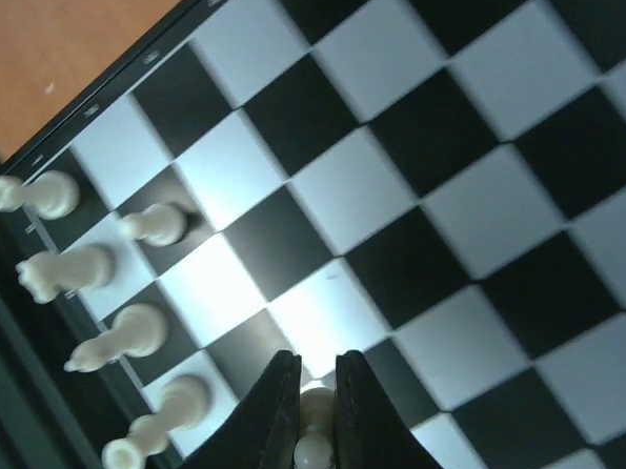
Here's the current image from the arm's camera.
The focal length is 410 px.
Depth comparison between the squares at column 327, row 313 and the cream-white pawn at column 319, row 436: which is farther?
A. the squares
B. the cream-white pawn
A
which of the spot at column 177, row 462 and the spot at column 253, row 442 does the camera see from farther away
A. the spot at column 253, row 442
B. the spot at column 177, row 462
B
dist the squares at column 327, row 313 to the spot at column 331, row 319?
0.2 centimeters
What's the front-to-back distance from the spot at column 283, row 302 to the spot at column 51, row 445, relative to the camera?
A. 5.1 centimeters
B. 2.5 centimeters
A
Which sits closer to the camera, the spot at column 512, row 455 or the spot at column 14, row 210, in this frame?
A. the spot at column 14, row 210
B. the spot at column 512, row 455
B
What's the range from the camera to the spot at column 331, row 319?
A. 14.3 centimeters
B. 9.3 centimeters
A
